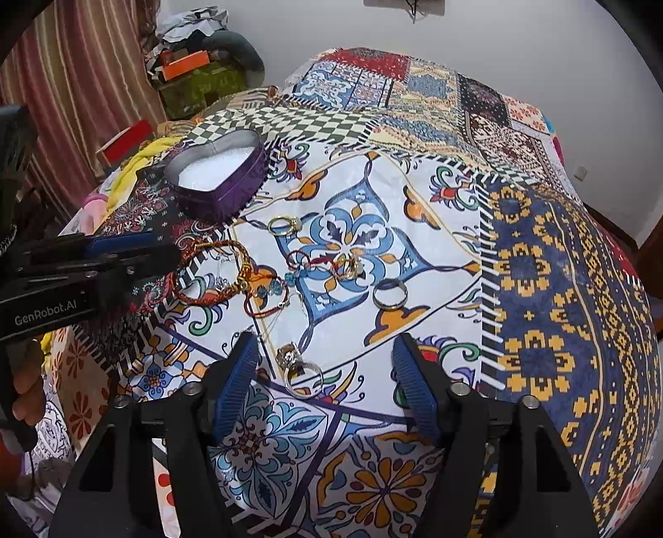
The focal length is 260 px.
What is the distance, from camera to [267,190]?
22.0 centimetres

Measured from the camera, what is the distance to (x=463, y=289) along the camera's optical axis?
0.14 metres

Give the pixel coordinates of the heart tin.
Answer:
(218, 182)

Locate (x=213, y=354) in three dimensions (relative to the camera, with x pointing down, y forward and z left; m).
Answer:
(0.050, 0.133, 0.068)

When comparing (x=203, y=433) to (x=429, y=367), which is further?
(x=429, y=367)

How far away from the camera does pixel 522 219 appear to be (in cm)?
15.7

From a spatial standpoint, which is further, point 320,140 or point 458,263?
point 320,140

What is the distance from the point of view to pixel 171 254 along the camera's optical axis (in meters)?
0.14

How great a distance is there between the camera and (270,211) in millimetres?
203

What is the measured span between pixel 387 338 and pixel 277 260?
0.297 ft

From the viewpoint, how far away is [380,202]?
7.42 inches

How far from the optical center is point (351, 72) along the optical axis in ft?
1.68

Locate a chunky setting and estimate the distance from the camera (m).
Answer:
[299,367], 0.131 m

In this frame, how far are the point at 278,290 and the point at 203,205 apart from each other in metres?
0.10

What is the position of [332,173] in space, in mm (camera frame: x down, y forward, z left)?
(-78, 202, -1)

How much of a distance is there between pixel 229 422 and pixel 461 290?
140 millimetres

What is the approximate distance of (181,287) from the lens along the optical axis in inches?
6.38

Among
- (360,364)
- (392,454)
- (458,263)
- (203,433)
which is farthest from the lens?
(458,263)

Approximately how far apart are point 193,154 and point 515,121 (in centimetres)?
70.1
